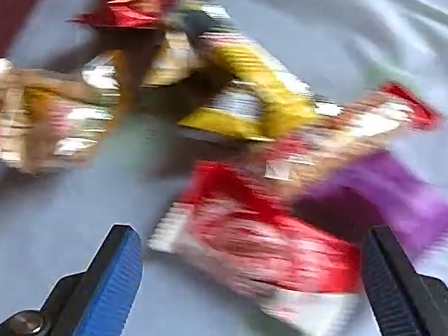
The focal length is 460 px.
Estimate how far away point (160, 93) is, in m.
0.257
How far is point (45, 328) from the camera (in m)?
0.071
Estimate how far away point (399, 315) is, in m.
0.087
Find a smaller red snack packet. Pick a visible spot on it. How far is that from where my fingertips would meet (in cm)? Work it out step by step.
Where the fingertips would meet: at (252, 236), depth ≈ 12.9 cm
Smaller red snack packet: at (229, 228), depth ≈ 19.8 cm
Forward = object depth - fingertip depth = 19.8 - 12.9 = 6.9 cm
Right of the fingertips ≈ -1.0 cm
Down from the fingertips ≈ 1.5 cm
Straight-line distance = √(forward² + right² + down²) = √(6.9² + (-1.0)² + 1.5²) = 7.1 cm
